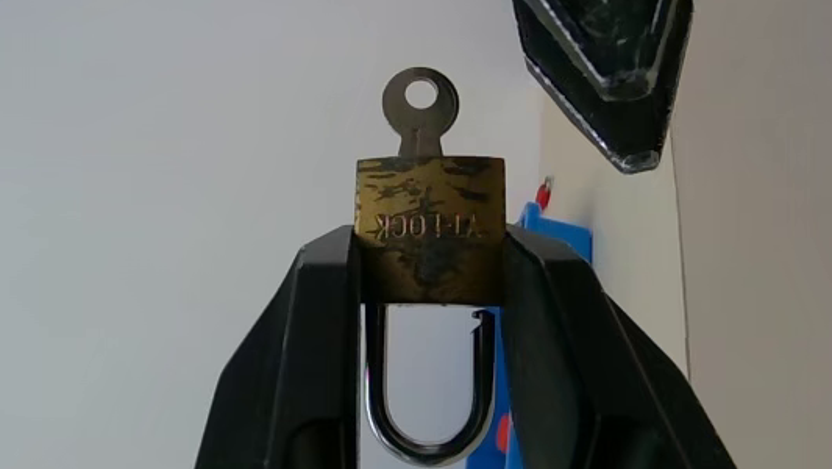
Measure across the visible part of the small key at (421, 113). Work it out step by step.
Physical size ≈ 1.3 cm
Endpoints: (384, 113), (458, 113)
Size in the image = 458 − 384 = 74 px
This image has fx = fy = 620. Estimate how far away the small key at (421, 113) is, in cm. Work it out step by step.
Distance from the camera = focal length × physical size / size in the image = 620 × 1.3 / 74 = 10.9 cm
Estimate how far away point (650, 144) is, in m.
0.10
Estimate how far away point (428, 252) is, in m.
0.09
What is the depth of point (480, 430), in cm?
9.8
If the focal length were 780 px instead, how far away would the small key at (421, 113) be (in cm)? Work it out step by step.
Distance from the camera = focal length × physical size / size in the image = 780 × 1.3 / 74 = 13.7 cm
